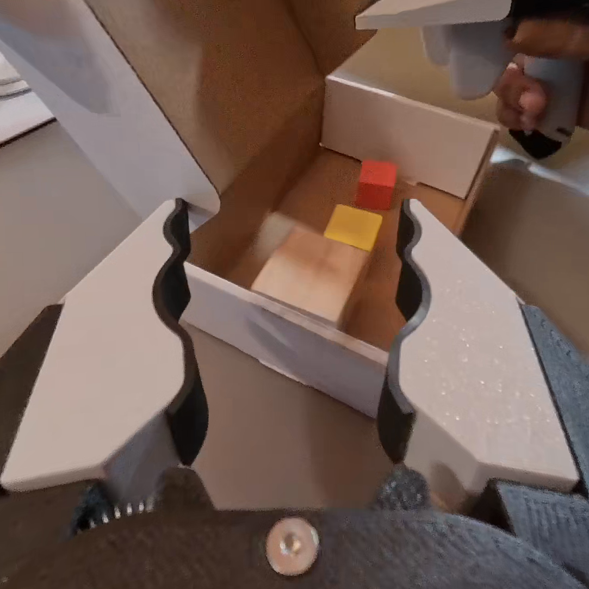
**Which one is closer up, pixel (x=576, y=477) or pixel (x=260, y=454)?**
Pretty sure it's pixel (x=576, y=477).

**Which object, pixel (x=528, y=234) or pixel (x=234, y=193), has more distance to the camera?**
Pixel (x=528, y=234), by depth.

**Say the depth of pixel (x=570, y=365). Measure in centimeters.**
I'd estimate 7.9 cm.

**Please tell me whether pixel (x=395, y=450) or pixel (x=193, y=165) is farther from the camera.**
It's pixel (x=193, y=165).

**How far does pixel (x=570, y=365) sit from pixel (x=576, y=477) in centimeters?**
My estimate is 2.2 cm.

